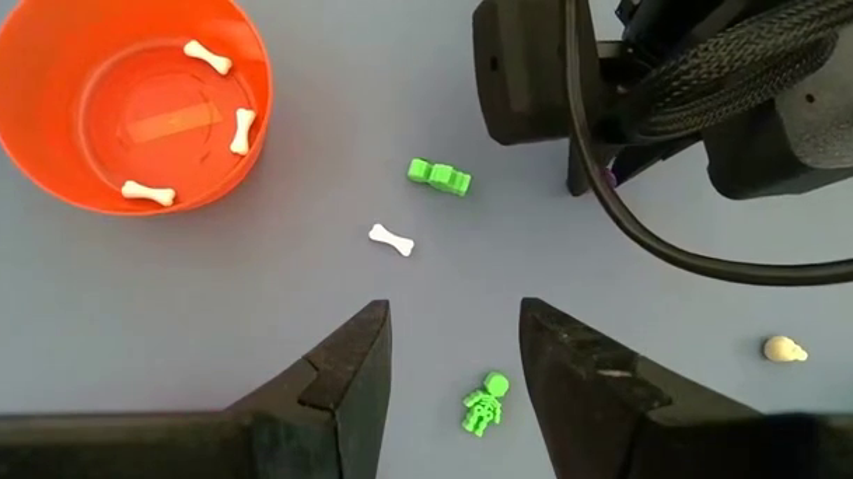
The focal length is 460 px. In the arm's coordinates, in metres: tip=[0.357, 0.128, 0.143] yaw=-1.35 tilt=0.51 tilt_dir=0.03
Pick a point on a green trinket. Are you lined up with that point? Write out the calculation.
Green trinket: at (439, 177)
Spot straight below the gripper: (402, 320)
Gap right in the image ≈ 0.018 m
Gap up in the image ≈ 0.078 m
Image right, in the arm's axes = (cos(yaw), sin(yaw)) = (cos(-1.35), sin(-1.35)) = (0.219, -0.976)
Image up, in the arm's axes = (-sin(yaw), cos(yaw)) = (0.976, 0.219)
Move = gap right · image right + gap up · image up = 0.018 · (0.219, -0.976) + 0.078 · (0.976, 0.219) = (0.080, 0.000) m
Target = tip + move = (0.357, 0.128) + (0.080, 0.000) = (0.437, 0.128) m
Length of the move = √(0.080² + 0.000²) = 0.080 m
Lined up (within 0.02 m)? 0.080 ≥ 0.02, so no
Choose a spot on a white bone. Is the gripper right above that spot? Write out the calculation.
White bone: at (391, 240)
Spot straight below the gripper: (402, 320)
Gap right in the image ≈ -0.007 m
Gap up in the image ≈ 0.045 m
Image right, in the arm's axes = (cos(yaw), sin(yaw)) = (cos(-1.35), sin(-1.35)) = (0.219, -0.976)
Image up, in the arm's axes = (-sin(yaw), cos(yaw)) = (0.976, 0.219)
Move = gap right · image right + gap up · image up = -0.007 · (0.219, -0.976) + 0.045 · (0.976, 0.219) = (0.042, 0.017) m
Target = tip + move = (0.357, 0.128) + (0.042, 0.017) = (0.399, 0.145) m
Length of the move = √(0.042² + 0.017²) = 0.045 m
Lined up (within 0.02 m)? 0.045 ≥ 0.02, so no
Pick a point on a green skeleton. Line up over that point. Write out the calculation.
Green skeleton: at (486, 404)
Spot straight below the gripper: (402, 320)
Gap right in the image ≈ 0.045 m
Gap up in the image ≈ -0.044 m
Image right, in the arm's axes = (cos(yaw), sin(yaw)) = (cos(-1.35), sin(-1.35)) = (0.219, -0.976)
Image up, in the arm's axes = (-sin(yaw), cos(yaw)) = (0.976, 0.219)
Move = gap right · image right + gap up · image up = 0.045 · (0.219, -0.976) + (-0.044) · (0.976, 0.219) = (-0.033, -0.054) m
Target = tip + move = (0.357, 0.128) + (-0.033, -0.054) = (0.324, 0.074) m
Length of the move = √((-0.033)² + (-0.054)²) = 0.063 m
Lined up to begin with (within 0.02 m)? 0.063 ≥ 0.02, so no
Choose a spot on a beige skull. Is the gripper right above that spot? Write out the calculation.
Beige skull: at (786, 349)
Spot straight below the gripper: (402, 320)
Gap right in the image ≈ 0.235 m
Gap up in the image ≈ -0.017 m
Image right, in the arm's axes = (cos(yaw), sin(yaw)) = (cos(-1.35), sin(-1.35)) = (0.219, -0.976)
Image up, in the arm's axes = (-sin(yaw), cos(yaw)) = (0.976, 0.219)
Move = gap right · image right + gap up · image up = 0.235 · (0.219, -0.976) + (-0.017) · (0.976, 0.219) = (0.035, -0.233) m
Target = tip + move = (0.357, 0.128) + (0.035, -0.233) = (0.392, -0.105) m
Length of the move = √(0.035² + (-0.233)²) = 0.236 m
Lined up (within 0.02 m)? 0.236 ≥ 0.02, so no
